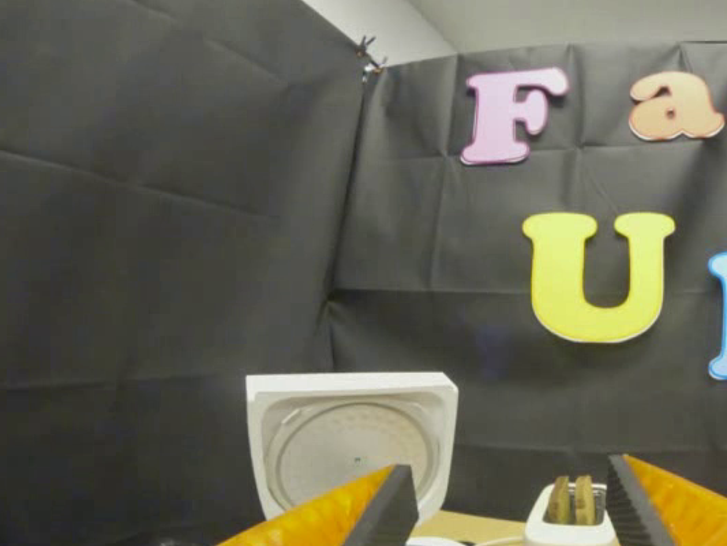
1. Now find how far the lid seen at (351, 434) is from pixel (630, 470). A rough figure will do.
39 centimetres
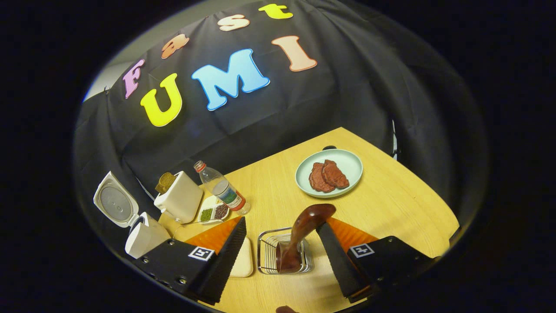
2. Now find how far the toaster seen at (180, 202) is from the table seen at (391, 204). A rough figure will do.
67 centimetres
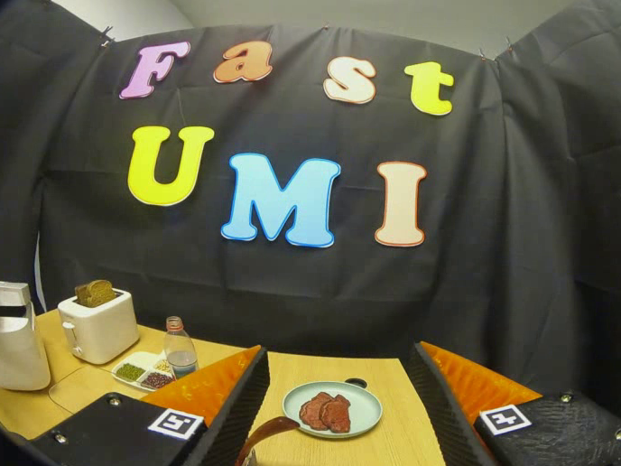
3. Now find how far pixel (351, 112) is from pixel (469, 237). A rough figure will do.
63 centimetres
